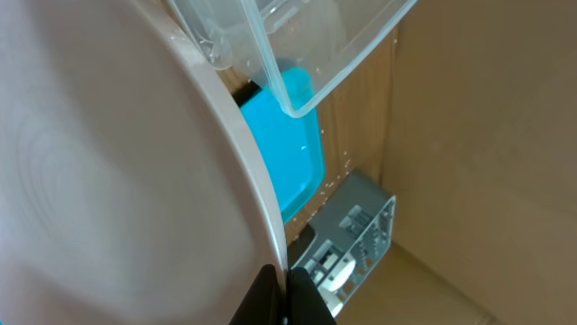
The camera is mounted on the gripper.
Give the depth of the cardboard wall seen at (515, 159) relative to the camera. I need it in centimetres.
Roughly 56.4 centimetres

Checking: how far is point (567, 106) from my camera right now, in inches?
Roughly 17.4 inches

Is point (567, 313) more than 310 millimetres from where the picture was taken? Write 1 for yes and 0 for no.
1

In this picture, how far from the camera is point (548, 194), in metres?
Roughly 0.566 metres

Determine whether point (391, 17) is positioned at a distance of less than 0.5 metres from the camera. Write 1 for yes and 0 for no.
1

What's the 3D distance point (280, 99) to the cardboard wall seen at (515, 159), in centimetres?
Roughly 50.3 centimetres

